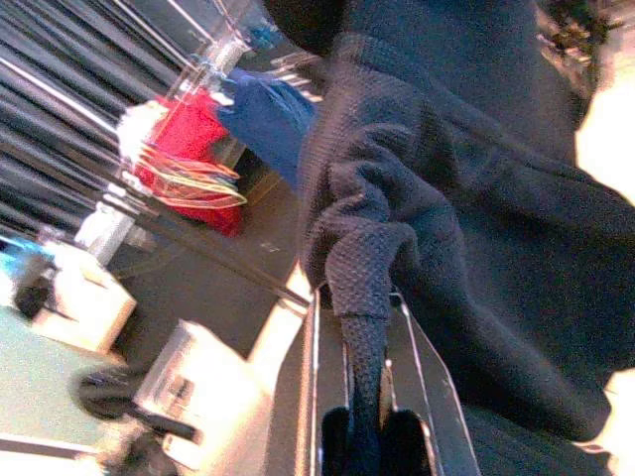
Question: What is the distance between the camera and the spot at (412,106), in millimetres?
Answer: It's roughly 97 millimetres from the lens.

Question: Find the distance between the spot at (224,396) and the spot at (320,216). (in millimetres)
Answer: Approximately 1039 millimetres.

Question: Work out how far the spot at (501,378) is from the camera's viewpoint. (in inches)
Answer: Close to 4.0 inches.

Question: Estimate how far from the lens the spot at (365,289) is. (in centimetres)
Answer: Close to 6.8 centimetres.

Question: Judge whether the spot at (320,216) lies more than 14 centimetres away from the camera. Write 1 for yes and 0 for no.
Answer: 0

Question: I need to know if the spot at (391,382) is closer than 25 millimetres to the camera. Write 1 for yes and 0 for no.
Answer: 0

